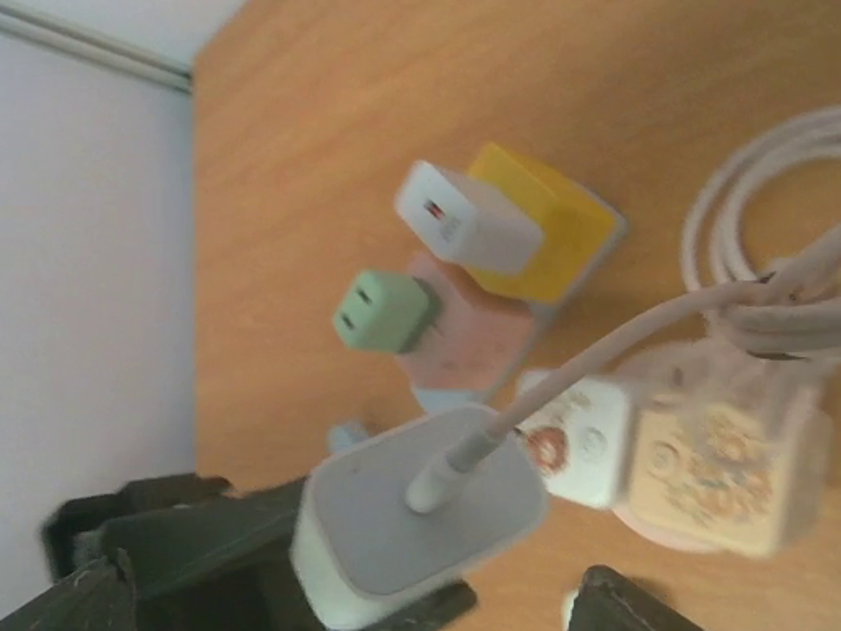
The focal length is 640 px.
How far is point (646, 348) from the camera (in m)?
0.323
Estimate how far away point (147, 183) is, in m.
0.815
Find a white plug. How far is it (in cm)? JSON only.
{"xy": [466, 220], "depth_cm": 27.6}
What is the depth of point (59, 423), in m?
0.715
